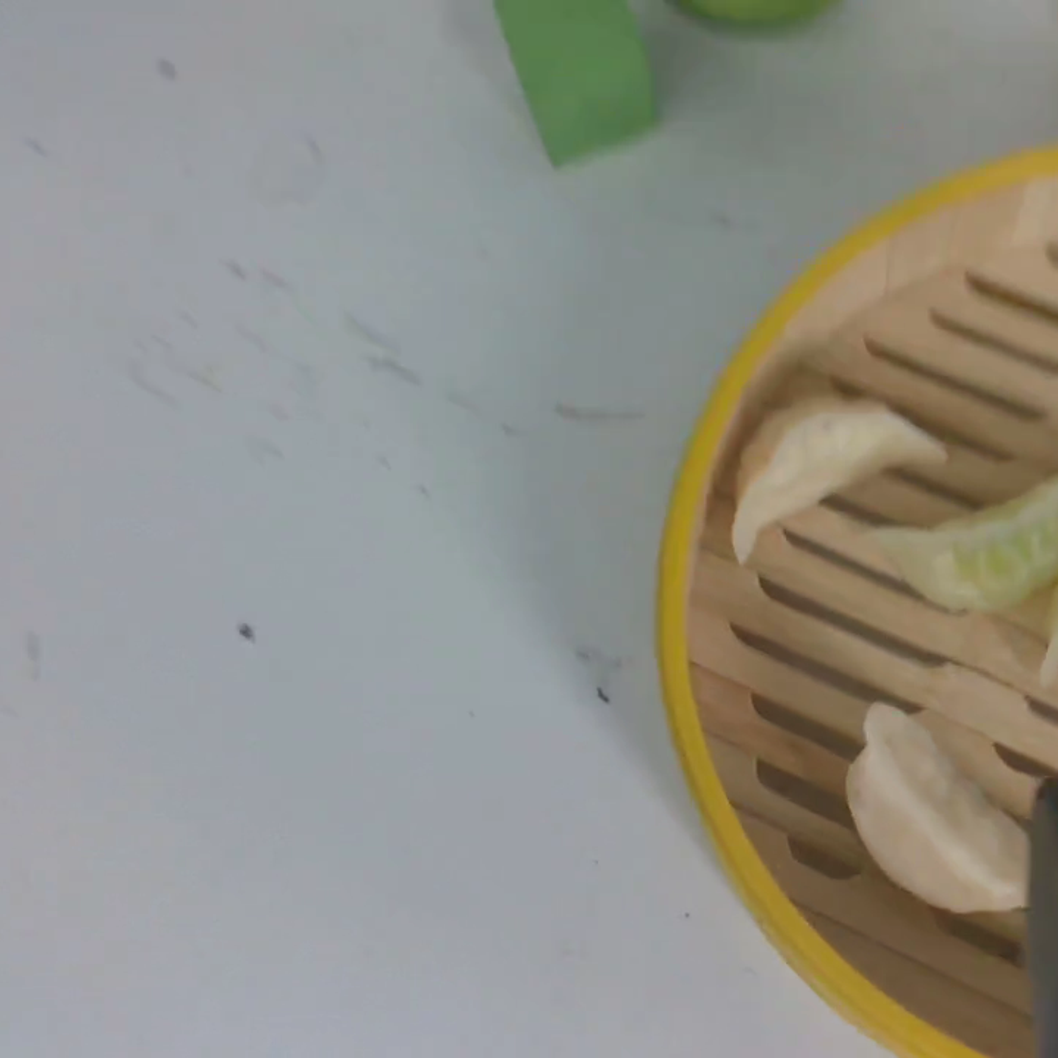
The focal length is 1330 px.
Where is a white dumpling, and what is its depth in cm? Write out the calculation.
Position in the image: (926, 822)
Edge pixels: (861, 751), (1009, 910)
Apparent size = √((1009 − 861)² + (910 − 751)²) = 217 px
True size ≈ 4.9 cm
Distance from the camera = focal length × true size ÷ apparent size = 1330 × 4.9 ÷ 217 = 30.0 cm
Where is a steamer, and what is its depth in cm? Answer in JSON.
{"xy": [691, 588], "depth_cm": 33.6}
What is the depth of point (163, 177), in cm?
42.1
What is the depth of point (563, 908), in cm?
35.8
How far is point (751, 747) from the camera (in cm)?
32.9
